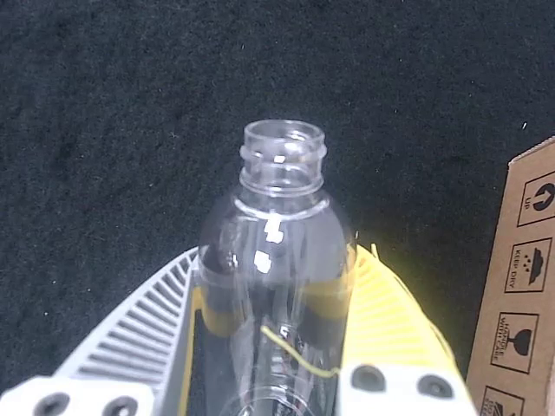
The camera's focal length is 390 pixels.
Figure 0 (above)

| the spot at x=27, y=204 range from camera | 17.7 cm |
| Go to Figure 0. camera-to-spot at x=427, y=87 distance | 20.6 cm |
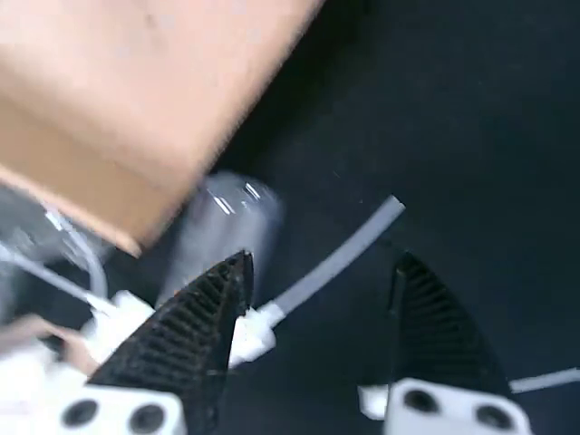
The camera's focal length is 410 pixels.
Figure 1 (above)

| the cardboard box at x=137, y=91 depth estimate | 19.1 cm |
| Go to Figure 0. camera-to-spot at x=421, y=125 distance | 20.1 cm |
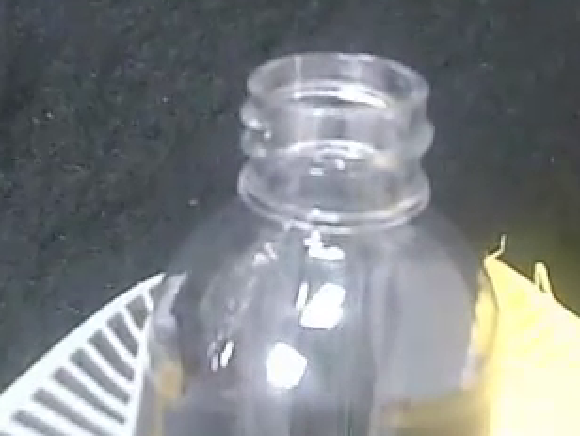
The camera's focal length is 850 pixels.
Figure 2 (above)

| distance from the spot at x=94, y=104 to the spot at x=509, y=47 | 9.1 cm |
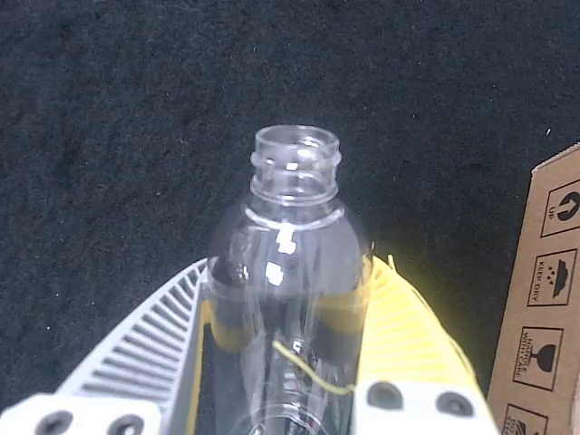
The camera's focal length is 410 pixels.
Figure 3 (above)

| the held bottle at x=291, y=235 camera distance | 10.4 cm |
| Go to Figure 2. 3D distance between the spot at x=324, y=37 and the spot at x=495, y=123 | 4.2 cm |
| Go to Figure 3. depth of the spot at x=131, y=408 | 7.4 cm |
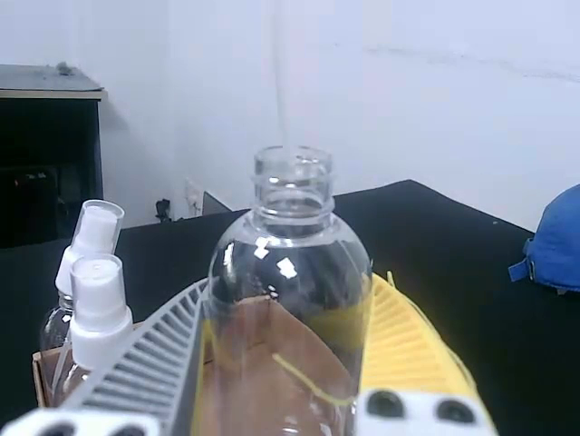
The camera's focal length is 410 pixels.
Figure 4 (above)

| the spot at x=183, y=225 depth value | 53.2 cm |
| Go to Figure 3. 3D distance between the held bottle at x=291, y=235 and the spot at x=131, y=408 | 5.1 cm |
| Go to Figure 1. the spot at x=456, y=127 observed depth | 20.3 cm |
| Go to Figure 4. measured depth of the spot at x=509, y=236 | 62.1 cm |
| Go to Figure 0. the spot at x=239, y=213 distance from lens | 10.8 cm |
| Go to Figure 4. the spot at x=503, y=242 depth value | 60.1 cm |
